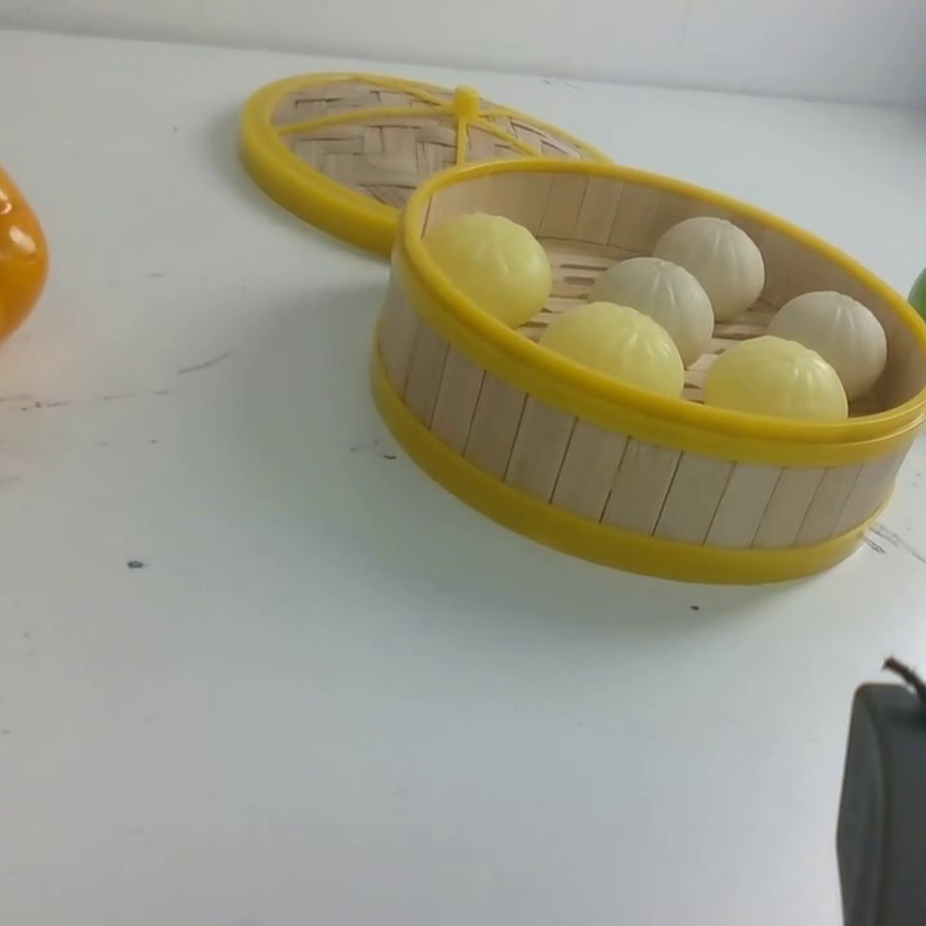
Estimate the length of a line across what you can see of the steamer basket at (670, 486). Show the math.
Actual size ≈ 19.7 cm
Opposite edges: (389, 288), (902, 460)
Size in pixels = √((902 − 389)² + (460 − 288)²) = 541 px
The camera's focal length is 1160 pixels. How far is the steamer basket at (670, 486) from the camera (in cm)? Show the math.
Distance from the camera = focal length × actual size ÷ size in pixels = 1160 × 19.7 ÷ 541 = 42.2 cm
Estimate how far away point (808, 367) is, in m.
0.428
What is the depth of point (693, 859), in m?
0.308
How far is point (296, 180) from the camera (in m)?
0.548
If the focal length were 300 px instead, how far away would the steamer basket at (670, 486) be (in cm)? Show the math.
Distance from the camera = focal length × actual size ÷ size in pixels = 300 × 19.7 ÷ 541 = 10.9 cm
